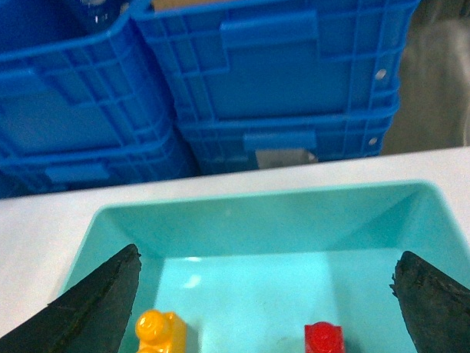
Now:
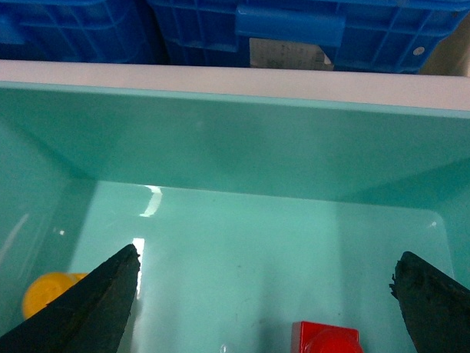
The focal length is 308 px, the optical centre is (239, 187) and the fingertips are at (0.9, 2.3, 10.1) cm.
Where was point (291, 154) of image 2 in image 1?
[288, 223]
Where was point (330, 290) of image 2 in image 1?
[328, 311]
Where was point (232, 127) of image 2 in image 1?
[248, 212]
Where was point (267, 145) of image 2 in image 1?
[272, 220]
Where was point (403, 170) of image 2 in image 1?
[360, 220]
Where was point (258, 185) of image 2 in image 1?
[271, 247]
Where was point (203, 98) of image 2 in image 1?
[228, 199]
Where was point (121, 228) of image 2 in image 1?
[183, 287]
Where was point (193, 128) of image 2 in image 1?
[223, 216]
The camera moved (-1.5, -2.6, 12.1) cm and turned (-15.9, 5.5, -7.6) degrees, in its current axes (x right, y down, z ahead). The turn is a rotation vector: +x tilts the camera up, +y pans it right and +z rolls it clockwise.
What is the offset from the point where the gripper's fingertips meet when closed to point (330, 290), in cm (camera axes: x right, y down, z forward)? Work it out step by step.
Same point in image 1: (328, 311)
Lens distortion: small
Without the rotation = (328, 311) rotated by (15.9, -5.5, 7.6) degrees = (281, 226)
Parallax in y = 226 - 290 = -64 px
Pixels from centre = 226 - 187 = 39 px
Depth = (focal length · move down - pixels from centre · move ahead) / parallax = (308 · (-2.6) - 39 · 12.1) / (-64) = (-800.8 - 471.9) / (-64) = -1272.7 / (-64) = 19.9 cm
Right of the camera = (x - centre x) · depth / focal length = (330 - 239) · 19.9 / 308 = 5.9 cm
Down from the camera = (y - centre y) · depth / focal length = (290 - 187) · 19.9 / 308 = 6.7 cm
Offset = (right, down, depth) - fingertips = (5.9, 6.7, 19.9) - (0.9, 2.3, 10.1) = (5.0, 4.4, 9.8) cm
Between the fingers? no
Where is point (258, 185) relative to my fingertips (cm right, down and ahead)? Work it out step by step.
Same point in image 1: (271, 247)
Lens distortion: small
Without the rotation = (271, 247) rotated by (15.9, -5.5, 7.6) degrees = (239, 163)
Parallax in y = 163 - 185 = -22 px
Pixels from centre = 163 - 187 = -24 px
Depth = (focal length · move down - pixels from centre · move ahead) / parallax = (308 · (-2.6) - (-24) · 12.1) / (-22) = (-800.8 - (-290.4)) / (-22) = -510.4 / (-22) = 23.2 cm
Right of the camera = (x - centre x) · depth / focal length = (258 - 239) · 23.2 / 308 = 1.4 cm
Down from the camera = (y - centre y) · depth / focal length = (185 - 187) · 23.2 / 308 = -0.2 cm
Offset = (right, down, depth) - fingertips = (1.4, -0.2, 23.2) - (0.9, 2.3, 10.1) = (0.5, -2.5, 13.1) cm
Between the fingers? no
